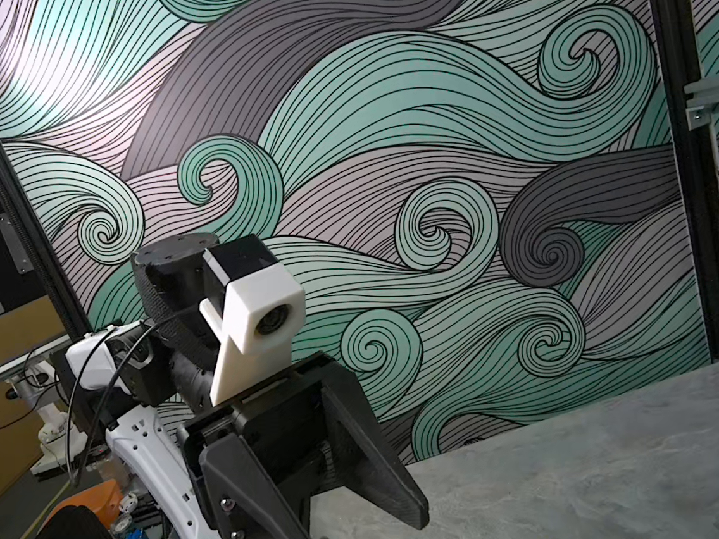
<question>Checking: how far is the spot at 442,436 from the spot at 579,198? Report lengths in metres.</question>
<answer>Approx. 0.441 m</answer>
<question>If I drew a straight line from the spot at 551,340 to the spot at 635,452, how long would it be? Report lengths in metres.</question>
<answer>Approx. 0.195 m</answer>
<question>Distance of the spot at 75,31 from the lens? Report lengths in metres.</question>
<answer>Approx. 0.617 m</answer>
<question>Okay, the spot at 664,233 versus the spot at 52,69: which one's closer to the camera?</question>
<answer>The spot at 52,69</answer>
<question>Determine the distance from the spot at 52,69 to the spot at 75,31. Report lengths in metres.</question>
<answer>Approx. 0.067 m</answer>
